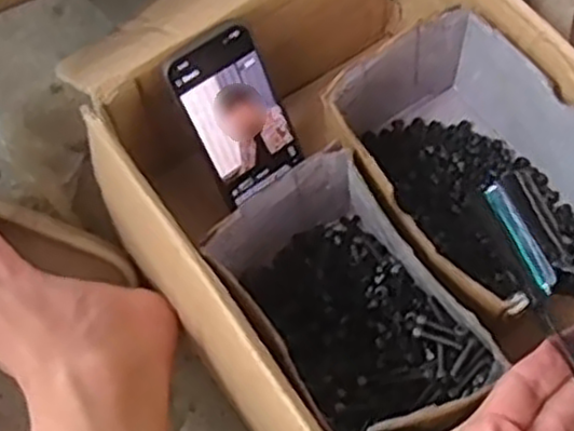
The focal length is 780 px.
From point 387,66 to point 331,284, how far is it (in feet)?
0.553

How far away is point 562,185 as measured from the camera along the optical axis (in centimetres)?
59.9

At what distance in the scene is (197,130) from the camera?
0.558m

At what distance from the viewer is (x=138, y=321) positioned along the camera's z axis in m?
0.510

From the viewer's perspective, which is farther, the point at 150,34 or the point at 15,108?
the point at 15,108

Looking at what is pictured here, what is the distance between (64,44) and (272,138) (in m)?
0.241

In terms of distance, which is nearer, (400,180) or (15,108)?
(400,180)

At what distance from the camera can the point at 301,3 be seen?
59.2 centimetres

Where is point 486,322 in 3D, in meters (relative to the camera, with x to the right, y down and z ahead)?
(0.124, 0.066, 0.479)

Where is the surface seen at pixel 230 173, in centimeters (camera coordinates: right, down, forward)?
(-4.3, -3.2, 59.0)

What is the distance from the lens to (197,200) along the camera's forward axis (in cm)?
62.7

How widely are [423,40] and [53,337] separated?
1.112 ft

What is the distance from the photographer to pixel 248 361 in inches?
17.69

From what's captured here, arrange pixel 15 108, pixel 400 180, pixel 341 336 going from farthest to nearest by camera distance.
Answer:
1. pixel 15 108
2. pixel 400 180
3. pixel 341 336

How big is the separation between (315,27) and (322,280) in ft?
0.672

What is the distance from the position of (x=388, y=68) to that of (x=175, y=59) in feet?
0.528

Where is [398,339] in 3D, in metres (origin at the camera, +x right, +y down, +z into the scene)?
(0.079, 0.087, 0.545)

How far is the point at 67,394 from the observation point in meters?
0.456

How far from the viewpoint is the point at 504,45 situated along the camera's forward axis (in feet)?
1.857

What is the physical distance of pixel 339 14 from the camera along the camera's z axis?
2.067 ft

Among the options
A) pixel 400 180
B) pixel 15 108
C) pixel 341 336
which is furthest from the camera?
pixel 15 108

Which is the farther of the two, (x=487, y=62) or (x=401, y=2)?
(x=401, y=2)

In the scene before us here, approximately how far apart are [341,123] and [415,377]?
0.593 ft
